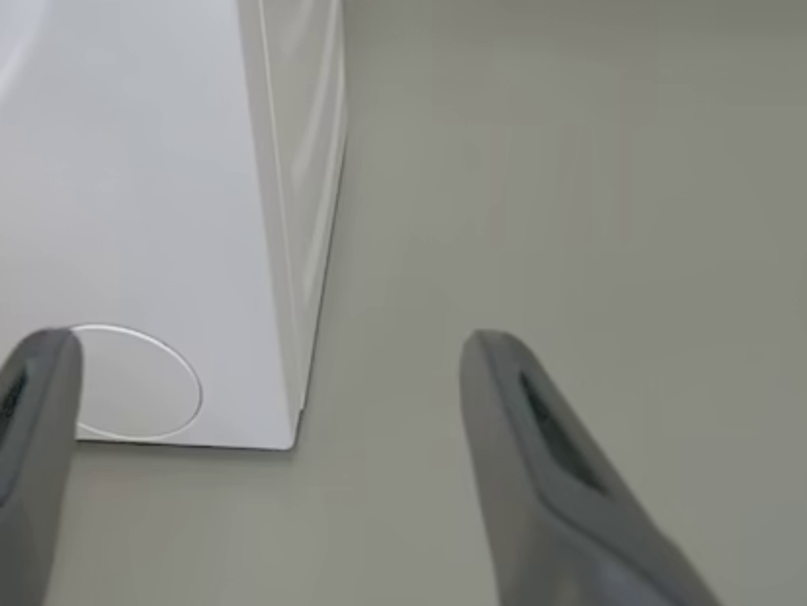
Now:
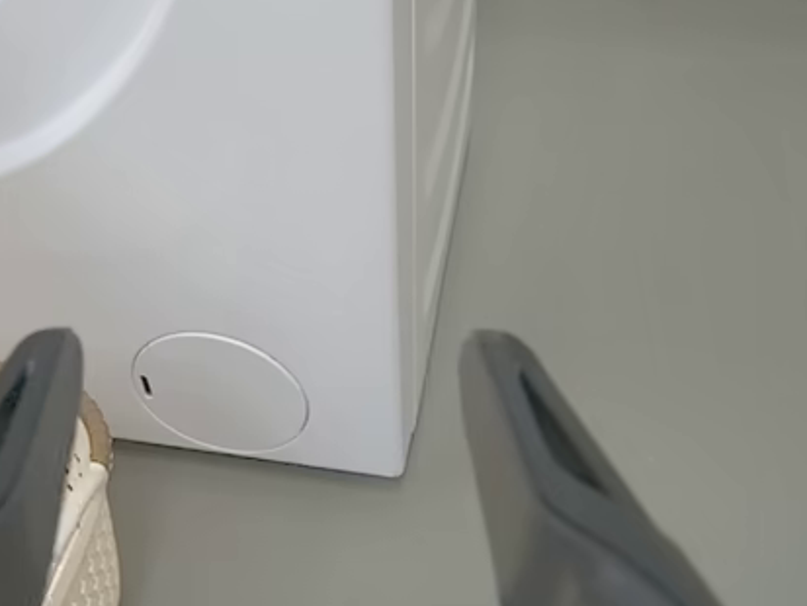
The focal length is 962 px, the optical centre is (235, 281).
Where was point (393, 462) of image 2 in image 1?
[284, 436]
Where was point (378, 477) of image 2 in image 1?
[270, 452]
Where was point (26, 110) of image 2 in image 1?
out of view
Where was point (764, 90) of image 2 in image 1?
[611, 85]
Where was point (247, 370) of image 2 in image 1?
[141, 359]
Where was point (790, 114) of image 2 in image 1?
[634, 105]
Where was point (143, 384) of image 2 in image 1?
hidden
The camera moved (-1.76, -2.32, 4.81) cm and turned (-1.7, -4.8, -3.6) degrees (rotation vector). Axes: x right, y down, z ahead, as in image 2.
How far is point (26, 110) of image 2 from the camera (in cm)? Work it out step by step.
Match in image 1: out of view, so can't triangulate
Depth ≈ 50.4 cm
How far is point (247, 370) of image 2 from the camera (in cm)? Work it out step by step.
Match in image 1: (141, 359)
Lens distortion: small
Corrected for the turn = (141, 359) rotated by (1.7, 4.8, 3.6) degrees = (218, 327)
Disparity in y = 327 − 370 = -43 px
Pixels from centre = 327 − 281 = 46 px
Depth = (focal length × move down − pixels from centre × move ahead) ÷ disparity = (962 × (-2.32) − 46 × 4.81) ÷ (-43) = (-2231.84 − 221.26) ÷ (-43) = -2453.1 ÷ (-43) = 57.0 cm
